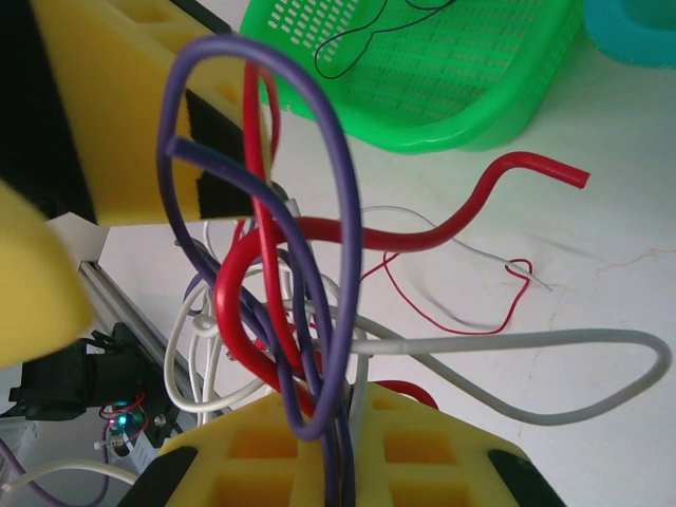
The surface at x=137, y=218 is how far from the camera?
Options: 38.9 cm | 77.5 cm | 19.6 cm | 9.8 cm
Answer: 9.8 cm
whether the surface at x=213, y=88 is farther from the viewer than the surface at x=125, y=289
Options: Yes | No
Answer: No
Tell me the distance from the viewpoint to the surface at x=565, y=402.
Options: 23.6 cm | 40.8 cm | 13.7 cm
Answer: 23.6 cm
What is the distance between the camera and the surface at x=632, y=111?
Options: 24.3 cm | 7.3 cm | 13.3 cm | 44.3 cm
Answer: 24.3 cm
